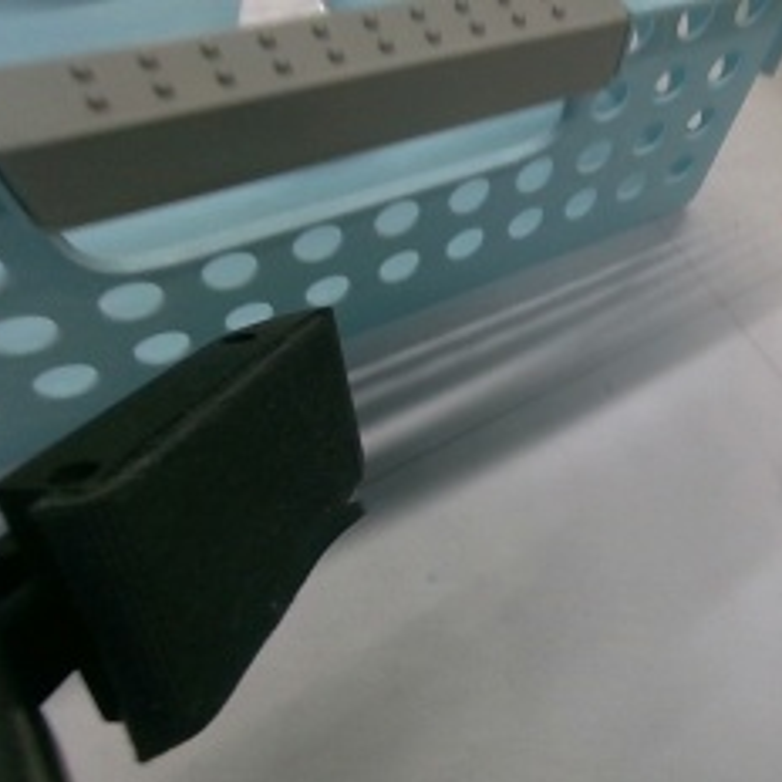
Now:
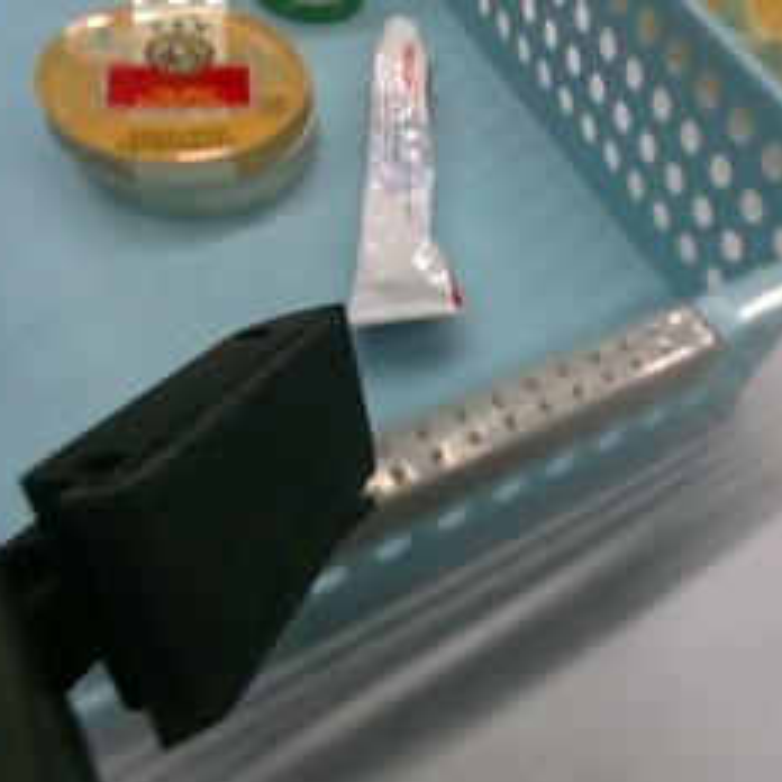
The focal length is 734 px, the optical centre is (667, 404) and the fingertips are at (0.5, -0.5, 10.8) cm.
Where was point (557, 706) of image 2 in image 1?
[456, 521]
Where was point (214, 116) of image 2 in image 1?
out of view
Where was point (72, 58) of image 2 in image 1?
out of view
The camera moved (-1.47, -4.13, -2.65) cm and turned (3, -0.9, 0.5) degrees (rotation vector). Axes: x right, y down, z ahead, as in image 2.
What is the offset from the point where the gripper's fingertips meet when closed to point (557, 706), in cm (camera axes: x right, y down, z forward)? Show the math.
Match in image 1: (456, 521)
Lens distortion: small
Without the rotation = (456, 521) rotated by (-3, 0.9, -0.5) degrees = (468, 562)
Parallax in y = 562 - 706 = -144 px
Pixels from centre = 562 - 404 = 158 px
Depth = (focal length * move down - pixels from centre * move ahead) / parallax = (734 * (-4.13) - 158 * (-2.65)) / (-144) = (-3031.42 - (-418.7)) / (-144) = -2612.72 / (-144) = 18.1 cm
Right of the camera = (x - centre x) * depth / focal length = (557 - 667) * 18.1 / 734 = -2.7 cm
Down from the camera = (y - centre y) * depth / focal length = (706 - 404) * 18.1 / 734 = 7.4 cm
Offset = (right, down, depth) - fingertips = (-2.7, 7.4, 18.1) - (0.5, -0.5, 10.8) = (-3.2, 7.9, 7.3) cm
Between the fingers? no
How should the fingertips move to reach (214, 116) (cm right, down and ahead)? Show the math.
Match in image 1: out of view, so can't triangulate
Depth: about 21.2 cm
Right of the camera: about -13.3 cm
Down from the camera: about -8.4 cm
Offset = (right, down, depth) - fingertips = (-13.3, -8.4, 21.2) - (0.5, -0.5, 10.8) = (-13.8, -7.9, 10.4) cm
Between the fingers? no
